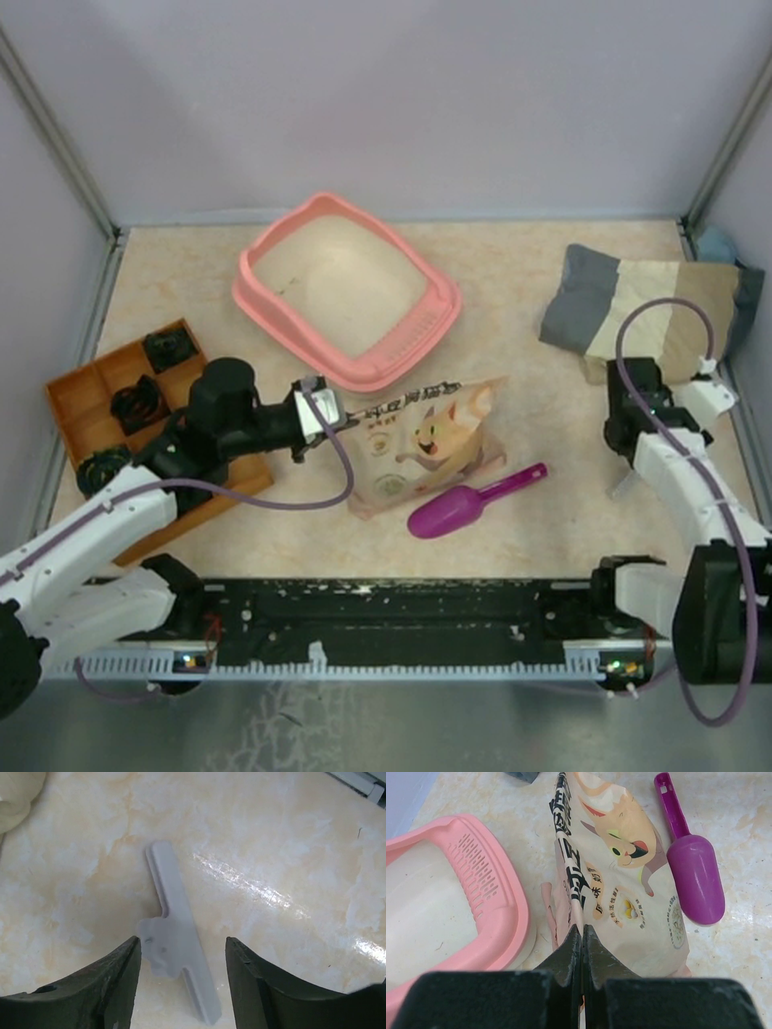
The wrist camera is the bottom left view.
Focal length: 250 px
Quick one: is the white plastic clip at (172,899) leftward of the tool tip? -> Yes.
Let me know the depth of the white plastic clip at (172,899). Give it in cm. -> The white plastic clip at (172,899) sits about 19.9 cm away.
